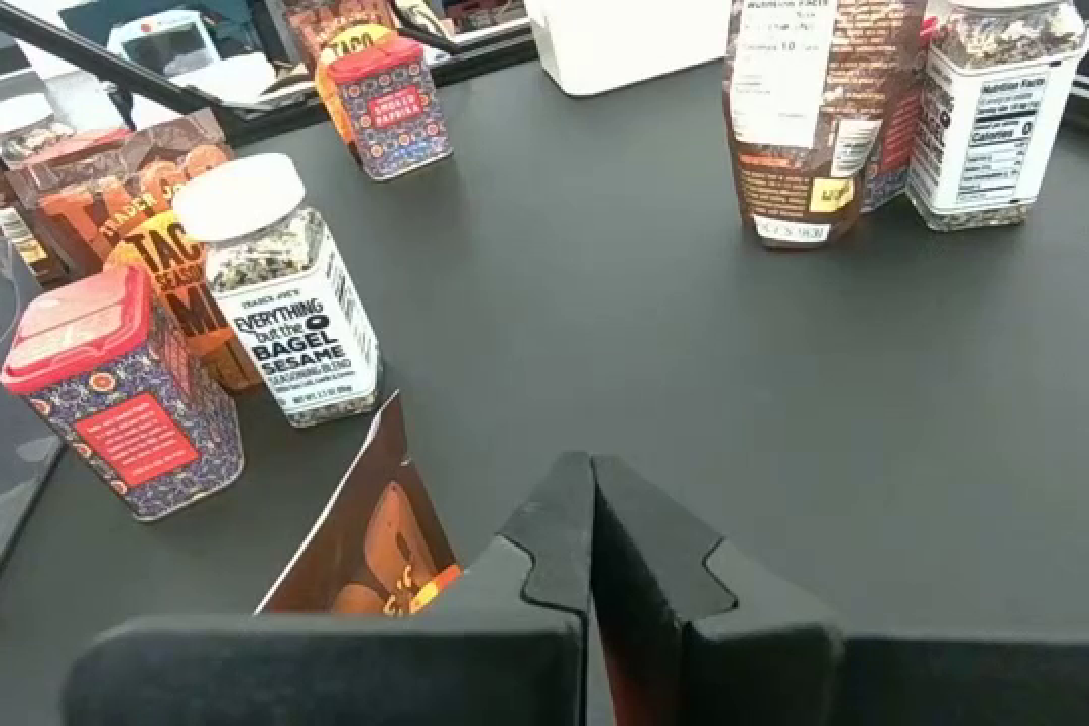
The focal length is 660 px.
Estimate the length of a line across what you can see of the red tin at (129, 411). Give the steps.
Real span ≈ 9.9 cm
Endpoints: (51, 290), (189, 503)
Apparent span = √((189 − 51)² + (503 − 290)²) = 254 px
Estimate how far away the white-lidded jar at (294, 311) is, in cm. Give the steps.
Real span ≈ 11.0 cm
Endpoints: (222, 165), (346, 414)
Apparent span = √((346 − 222)² + (414 − 165)²) = 278 px
Depth = focal length × real span ÷ apparent span = 660 × 11.0 ÷ 278 = 26.1 cm
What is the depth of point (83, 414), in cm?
22.6
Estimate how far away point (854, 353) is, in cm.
25.2
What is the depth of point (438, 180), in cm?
47.2
